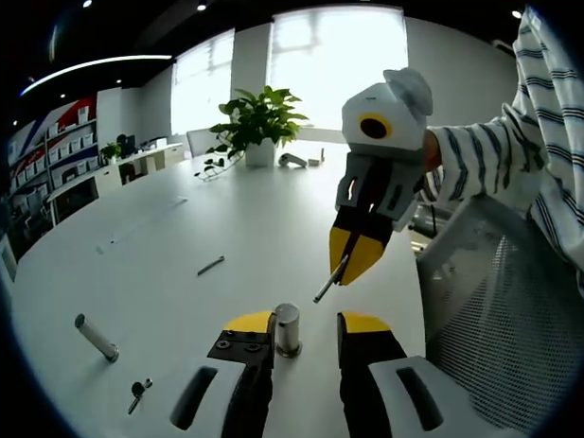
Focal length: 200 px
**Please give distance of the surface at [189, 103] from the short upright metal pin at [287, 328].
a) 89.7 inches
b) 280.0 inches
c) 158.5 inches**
c) 158.5 inches

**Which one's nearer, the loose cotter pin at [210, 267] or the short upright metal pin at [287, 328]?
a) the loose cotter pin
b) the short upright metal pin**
b) the short upright metal pin

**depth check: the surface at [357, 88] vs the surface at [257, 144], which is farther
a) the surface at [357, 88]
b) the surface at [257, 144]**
a) the surface at [357, 88]

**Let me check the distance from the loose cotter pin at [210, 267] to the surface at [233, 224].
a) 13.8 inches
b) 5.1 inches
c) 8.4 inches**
b) 5.1 inches

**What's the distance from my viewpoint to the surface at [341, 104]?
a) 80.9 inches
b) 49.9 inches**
a) 80.9 inches

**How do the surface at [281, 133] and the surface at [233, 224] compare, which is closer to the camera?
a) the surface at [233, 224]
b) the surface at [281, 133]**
a) the surface at [233, 224]

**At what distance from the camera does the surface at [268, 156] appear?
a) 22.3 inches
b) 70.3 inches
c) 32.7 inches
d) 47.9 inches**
c) 32.7 inches

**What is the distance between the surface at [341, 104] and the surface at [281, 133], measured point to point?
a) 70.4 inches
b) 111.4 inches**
a) 70.4 inches

